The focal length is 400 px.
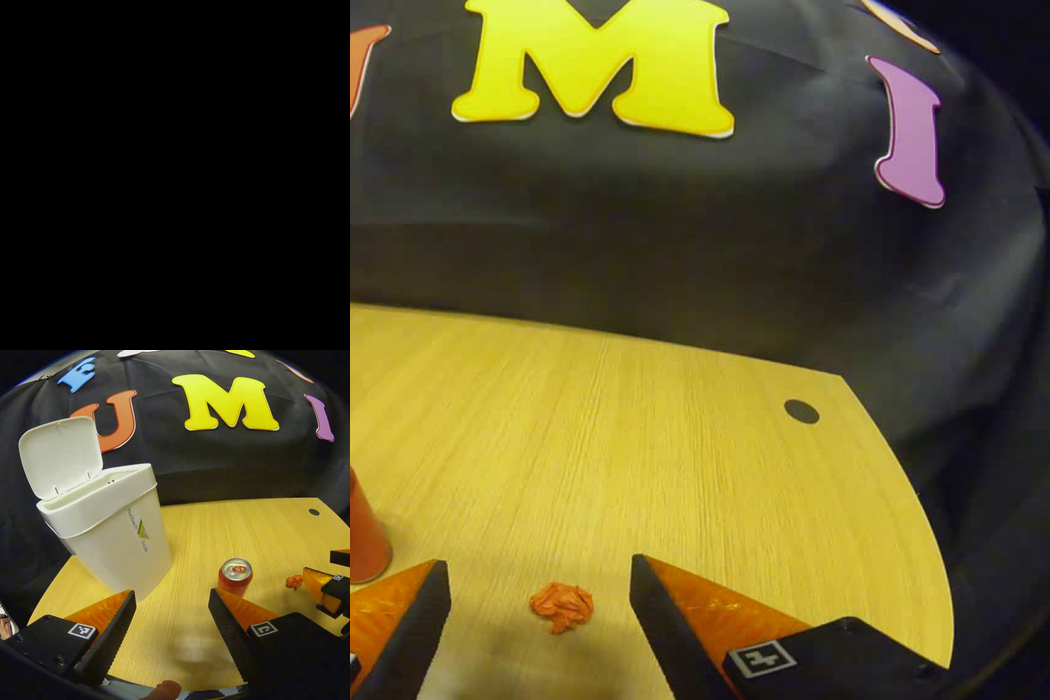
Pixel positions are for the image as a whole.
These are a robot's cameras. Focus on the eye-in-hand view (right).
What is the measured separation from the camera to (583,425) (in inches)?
15.26

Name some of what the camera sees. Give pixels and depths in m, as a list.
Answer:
- tabletop (613,430): 0.398 m

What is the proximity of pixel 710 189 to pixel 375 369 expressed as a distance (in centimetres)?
50.8

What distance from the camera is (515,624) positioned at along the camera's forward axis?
176 mm

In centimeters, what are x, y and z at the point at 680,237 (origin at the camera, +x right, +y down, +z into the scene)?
(-1.6, -16.9, 51.5)

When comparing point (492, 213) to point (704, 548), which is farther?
point (492, 213)

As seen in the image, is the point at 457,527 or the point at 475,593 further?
the point at 457,527

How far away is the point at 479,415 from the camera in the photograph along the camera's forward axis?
353mm

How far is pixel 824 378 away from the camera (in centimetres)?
66.1

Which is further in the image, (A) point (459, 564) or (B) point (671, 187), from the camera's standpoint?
(B) point (671, 187)

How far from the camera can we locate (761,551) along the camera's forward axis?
30.3 centimetres

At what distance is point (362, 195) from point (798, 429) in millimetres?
728

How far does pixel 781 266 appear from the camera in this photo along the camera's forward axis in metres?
0.554

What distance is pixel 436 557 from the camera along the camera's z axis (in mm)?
196

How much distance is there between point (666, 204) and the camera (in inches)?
19.05

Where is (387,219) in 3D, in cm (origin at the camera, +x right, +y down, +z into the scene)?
(-42.8, -24.4, 41.7)

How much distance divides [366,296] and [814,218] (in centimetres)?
73.0

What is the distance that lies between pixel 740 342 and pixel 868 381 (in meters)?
0.270
